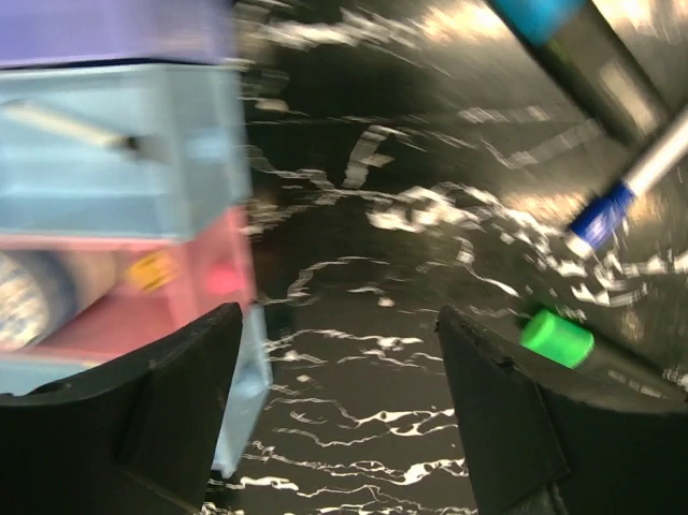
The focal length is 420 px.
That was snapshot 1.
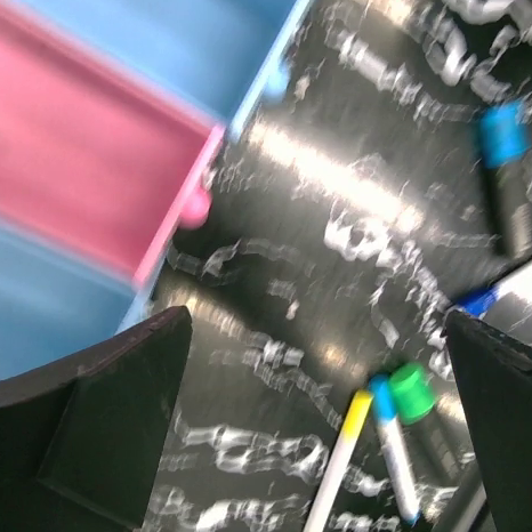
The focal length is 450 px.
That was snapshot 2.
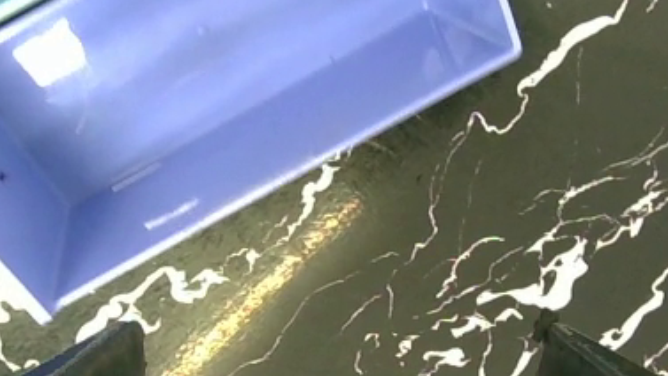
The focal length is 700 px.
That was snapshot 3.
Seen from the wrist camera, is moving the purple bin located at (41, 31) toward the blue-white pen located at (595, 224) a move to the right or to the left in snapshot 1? Right
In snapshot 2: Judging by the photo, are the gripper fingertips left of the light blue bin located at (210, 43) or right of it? Right
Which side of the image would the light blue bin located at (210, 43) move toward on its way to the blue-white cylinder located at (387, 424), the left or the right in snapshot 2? Right
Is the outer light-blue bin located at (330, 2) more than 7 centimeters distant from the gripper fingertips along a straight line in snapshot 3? Yes
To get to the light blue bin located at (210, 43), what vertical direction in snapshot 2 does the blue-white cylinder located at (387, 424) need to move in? Up
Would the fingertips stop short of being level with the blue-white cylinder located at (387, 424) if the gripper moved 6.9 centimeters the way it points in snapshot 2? No
